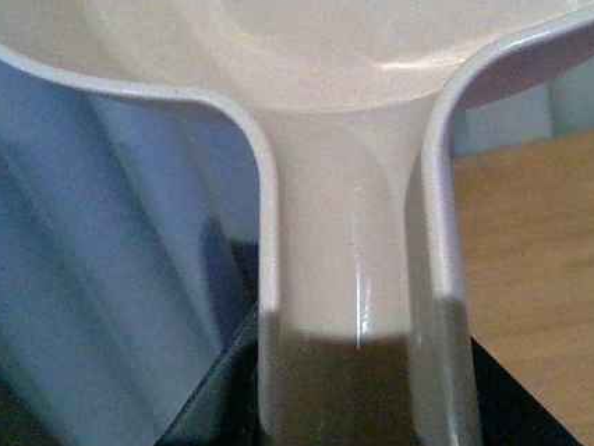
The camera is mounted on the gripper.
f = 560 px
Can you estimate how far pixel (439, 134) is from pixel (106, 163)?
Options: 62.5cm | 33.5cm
62.5cm
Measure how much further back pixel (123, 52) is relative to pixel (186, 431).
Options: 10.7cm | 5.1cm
10.7cm
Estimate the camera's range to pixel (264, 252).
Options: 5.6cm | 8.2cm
8.2cm
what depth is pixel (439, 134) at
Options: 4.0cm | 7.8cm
7.8cm
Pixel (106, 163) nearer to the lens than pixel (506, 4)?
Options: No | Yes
No
